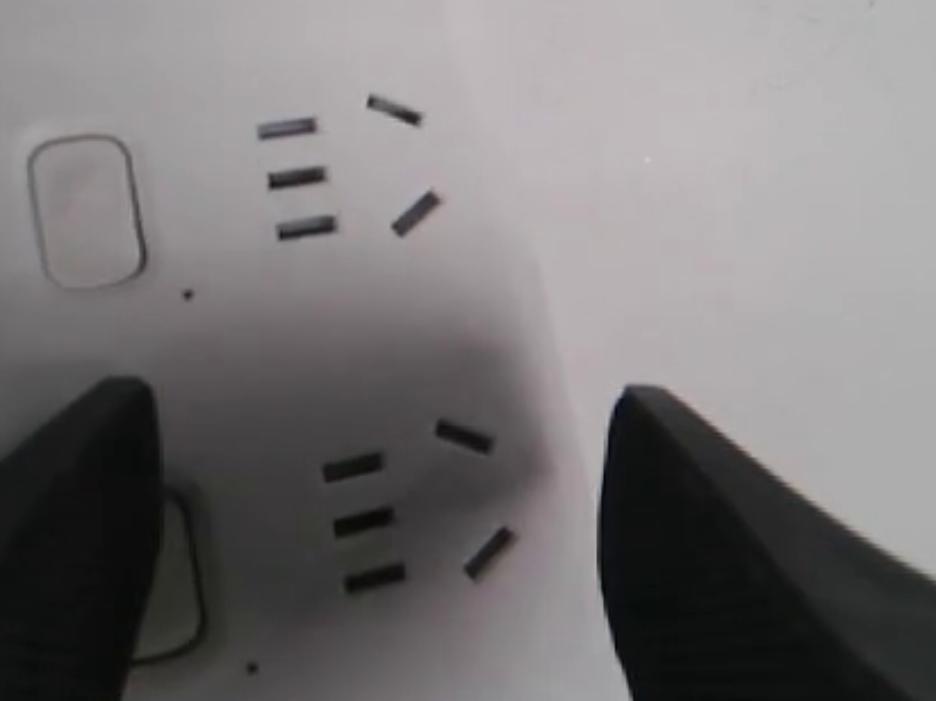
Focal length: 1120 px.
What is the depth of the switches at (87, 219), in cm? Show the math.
True size: about 1.7 cm
Edge pixels: (74, 138), (98, 288)
Apparent size = sqrt((98 - 74)^2 + (288 - 138)^2) = 152 px
Distance = focal length * true size / apparent size = 1120 * 1.7 / 152 = 12.5 cm
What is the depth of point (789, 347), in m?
0.170
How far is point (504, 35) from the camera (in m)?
0.165
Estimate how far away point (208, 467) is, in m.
0.124
